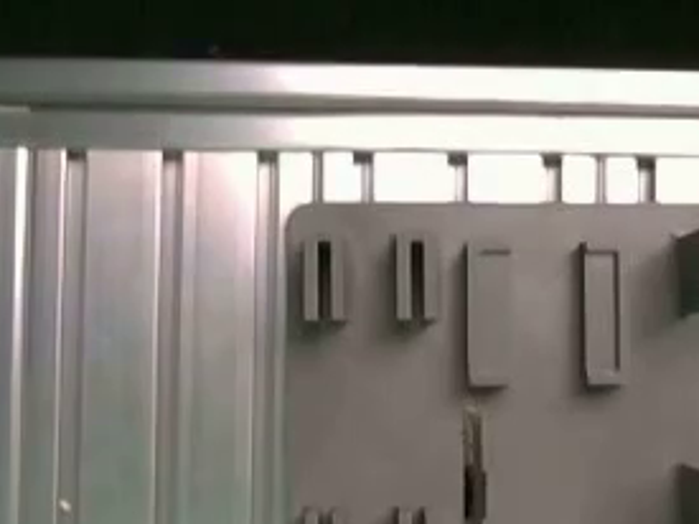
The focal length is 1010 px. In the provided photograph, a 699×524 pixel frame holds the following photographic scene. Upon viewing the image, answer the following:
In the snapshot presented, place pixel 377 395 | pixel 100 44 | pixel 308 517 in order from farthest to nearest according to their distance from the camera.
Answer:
1. pixel 100 44
2. pixel 377 395
3. pixel 308 517

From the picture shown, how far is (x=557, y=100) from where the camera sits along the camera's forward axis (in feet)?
1.39

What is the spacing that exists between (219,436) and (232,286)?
62 millimetres

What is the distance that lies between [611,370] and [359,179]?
0.13m

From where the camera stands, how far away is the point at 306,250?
39.2cm

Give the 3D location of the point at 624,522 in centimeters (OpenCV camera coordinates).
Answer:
(11.2, 10.6, 39.8)

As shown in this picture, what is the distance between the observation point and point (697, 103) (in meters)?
0.42

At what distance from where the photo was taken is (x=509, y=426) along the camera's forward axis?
0.40 m

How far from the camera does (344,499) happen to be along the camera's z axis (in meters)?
0.40

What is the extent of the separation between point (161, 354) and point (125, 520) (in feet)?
0.23

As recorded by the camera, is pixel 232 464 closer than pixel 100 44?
Yes

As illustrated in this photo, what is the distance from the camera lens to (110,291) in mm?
421

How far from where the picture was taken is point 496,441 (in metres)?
0.40

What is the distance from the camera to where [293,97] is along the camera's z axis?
0.43 meters

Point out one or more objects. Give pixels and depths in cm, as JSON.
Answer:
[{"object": "holder tray", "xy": [624, 448], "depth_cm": 40.1}]

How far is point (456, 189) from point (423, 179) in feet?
0.05

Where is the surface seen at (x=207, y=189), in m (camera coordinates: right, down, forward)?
(-0.058, -0.029, 0.425)

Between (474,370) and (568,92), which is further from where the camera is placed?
(568,92)
